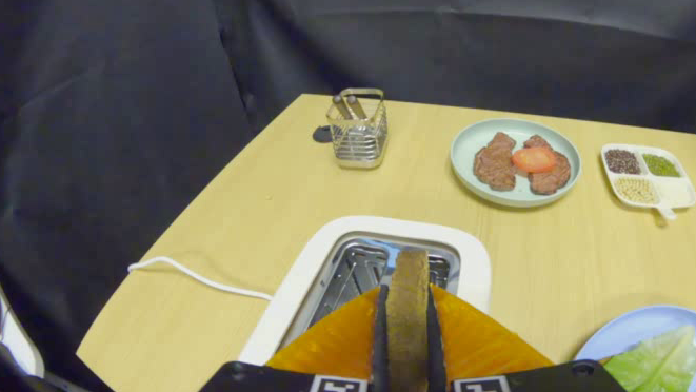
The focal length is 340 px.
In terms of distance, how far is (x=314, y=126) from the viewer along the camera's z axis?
2.100 ft

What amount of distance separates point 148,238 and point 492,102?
95.0 centimetres

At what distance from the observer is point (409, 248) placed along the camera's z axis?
0.701 feet

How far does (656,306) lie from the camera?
0.750 ft

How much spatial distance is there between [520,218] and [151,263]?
504 millimetres

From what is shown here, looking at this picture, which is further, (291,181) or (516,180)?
(291,181)

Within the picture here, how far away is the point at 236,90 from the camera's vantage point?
2.806ft

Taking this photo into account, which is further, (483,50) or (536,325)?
(483,50)

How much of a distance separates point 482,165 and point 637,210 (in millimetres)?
252

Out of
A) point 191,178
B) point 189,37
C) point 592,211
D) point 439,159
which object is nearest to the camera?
point 592,211

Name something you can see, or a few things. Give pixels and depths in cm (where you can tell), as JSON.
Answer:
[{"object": "wooden table", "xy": [567, 259], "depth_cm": 33.8}, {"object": "pale green plate", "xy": [468, 159], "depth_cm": 48.7}, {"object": "white power cord", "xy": [197, 276]}, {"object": "tomato slice", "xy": [535, 158], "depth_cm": 44.1}, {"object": "leafy greens", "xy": [661, 370]}, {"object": "white toaster", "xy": [472, 259], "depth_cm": 18.8}]

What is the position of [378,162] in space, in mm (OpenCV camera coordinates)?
(46, -58, 515)

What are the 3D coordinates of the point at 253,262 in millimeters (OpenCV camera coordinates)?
(-119, 97, 403)

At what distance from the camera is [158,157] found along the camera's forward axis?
0.740 m

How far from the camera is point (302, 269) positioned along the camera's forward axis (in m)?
0.207

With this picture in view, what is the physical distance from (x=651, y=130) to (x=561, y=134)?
255 mm

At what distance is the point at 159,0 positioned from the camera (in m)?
0.554

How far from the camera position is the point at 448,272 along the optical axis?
0.655ft
